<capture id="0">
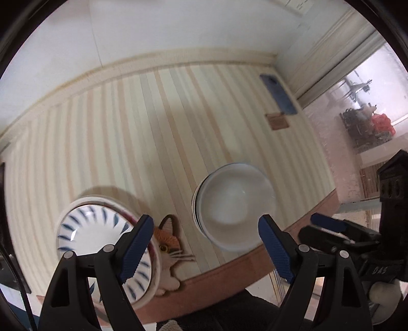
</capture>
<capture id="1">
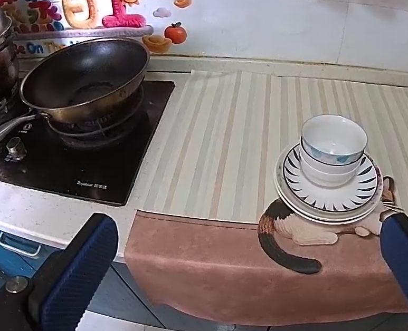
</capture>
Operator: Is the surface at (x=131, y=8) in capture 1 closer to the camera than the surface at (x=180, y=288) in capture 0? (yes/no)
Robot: No
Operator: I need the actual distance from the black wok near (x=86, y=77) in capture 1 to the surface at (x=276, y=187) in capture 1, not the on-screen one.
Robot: Around 0.515 m
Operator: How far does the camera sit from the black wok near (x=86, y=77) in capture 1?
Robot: Around 0.728 m
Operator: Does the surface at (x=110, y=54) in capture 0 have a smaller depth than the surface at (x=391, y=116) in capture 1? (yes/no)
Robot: Yes
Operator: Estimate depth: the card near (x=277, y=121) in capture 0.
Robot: Around 0.359 m
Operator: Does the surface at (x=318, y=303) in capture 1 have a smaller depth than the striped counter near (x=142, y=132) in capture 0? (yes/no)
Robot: No
